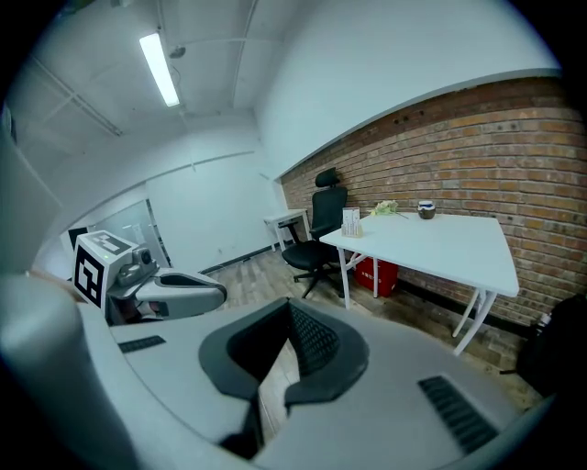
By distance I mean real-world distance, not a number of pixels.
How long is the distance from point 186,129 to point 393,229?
3.577 m

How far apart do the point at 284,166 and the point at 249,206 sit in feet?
3.632

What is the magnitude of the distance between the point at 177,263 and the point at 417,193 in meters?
3.607

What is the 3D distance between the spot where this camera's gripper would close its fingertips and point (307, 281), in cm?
162.5

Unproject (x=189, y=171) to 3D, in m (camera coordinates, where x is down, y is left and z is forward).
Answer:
(-1.170, 1.974, 2.156)

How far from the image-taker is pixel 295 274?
182.9 centimetres

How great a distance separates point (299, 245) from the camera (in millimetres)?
1537

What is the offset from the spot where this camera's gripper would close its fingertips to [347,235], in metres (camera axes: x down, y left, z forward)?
(-0.038, -0.281, 0.567)

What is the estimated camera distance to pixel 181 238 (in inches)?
88.41

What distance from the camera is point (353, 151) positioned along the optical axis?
1.102m

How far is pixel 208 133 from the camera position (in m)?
2.171

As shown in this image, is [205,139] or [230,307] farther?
[205,139]

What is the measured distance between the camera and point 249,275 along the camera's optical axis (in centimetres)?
208.5

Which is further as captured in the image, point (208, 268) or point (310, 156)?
point (208, 268)

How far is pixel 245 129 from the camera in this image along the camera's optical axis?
2456 millimetres

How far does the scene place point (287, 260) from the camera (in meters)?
1.346

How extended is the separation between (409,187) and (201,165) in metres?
3.122

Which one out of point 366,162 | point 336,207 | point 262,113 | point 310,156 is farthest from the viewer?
point 262,113

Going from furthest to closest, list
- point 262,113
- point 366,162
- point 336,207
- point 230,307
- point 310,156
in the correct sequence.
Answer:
point 262,113, point 310,156, point 230,307, point 336,207, point 366,162

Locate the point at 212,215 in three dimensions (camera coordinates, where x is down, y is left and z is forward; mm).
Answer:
(-333, 1557, 2448)

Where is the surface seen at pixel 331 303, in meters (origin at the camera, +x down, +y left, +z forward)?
(0.659, -0.359, 1.182)

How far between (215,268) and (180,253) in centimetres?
75.9

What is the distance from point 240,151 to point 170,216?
6.163 ft

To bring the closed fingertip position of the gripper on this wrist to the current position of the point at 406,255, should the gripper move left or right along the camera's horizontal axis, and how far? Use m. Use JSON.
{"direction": "right", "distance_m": 0.376}

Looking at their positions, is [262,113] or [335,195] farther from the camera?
[262,113]

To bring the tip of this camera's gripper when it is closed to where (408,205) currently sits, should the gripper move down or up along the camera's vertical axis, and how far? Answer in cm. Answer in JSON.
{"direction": "up", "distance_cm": 25.3}

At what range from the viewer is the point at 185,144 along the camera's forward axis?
6.653ft
